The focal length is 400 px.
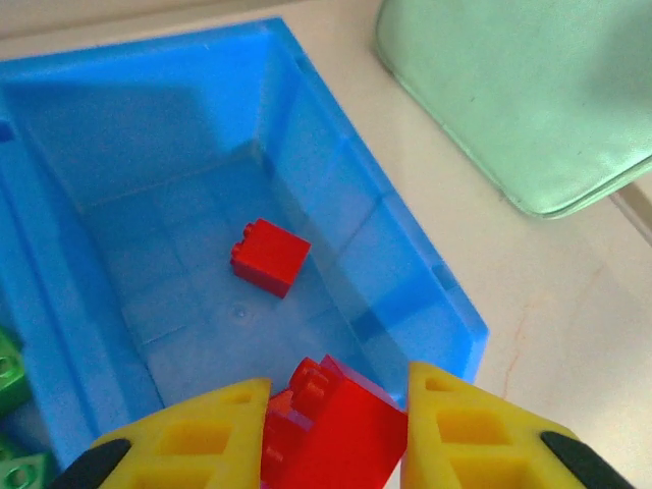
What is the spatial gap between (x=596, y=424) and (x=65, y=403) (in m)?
0.347

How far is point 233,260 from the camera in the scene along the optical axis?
0.251 m

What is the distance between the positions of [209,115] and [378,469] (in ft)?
0.709

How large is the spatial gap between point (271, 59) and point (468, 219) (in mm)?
214

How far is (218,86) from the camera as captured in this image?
22.4 cm

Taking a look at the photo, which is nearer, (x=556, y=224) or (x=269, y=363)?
(x=269, y=363)

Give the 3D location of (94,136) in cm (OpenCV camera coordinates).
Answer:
(-12.1, -5.6, 20.7)

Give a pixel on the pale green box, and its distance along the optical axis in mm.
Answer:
(521, 92), 306 mm

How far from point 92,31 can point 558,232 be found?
45.1cm

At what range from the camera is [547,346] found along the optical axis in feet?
1.039

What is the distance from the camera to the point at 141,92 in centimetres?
20.1

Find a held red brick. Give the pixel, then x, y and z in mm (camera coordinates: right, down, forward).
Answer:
[342,423], at (3, 36, 80)

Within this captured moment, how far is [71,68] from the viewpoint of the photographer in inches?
6.97

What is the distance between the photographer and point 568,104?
0.285 m

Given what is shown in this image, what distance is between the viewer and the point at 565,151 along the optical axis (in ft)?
0.994

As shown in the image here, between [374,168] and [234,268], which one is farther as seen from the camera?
[234,268]

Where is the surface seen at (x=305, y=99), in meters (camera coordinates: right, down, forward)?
(-0.012, -0.079, 0.218)

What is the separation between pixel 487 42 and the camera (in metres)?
0.306

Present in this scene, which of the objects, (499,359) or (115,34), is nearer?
(499,359)
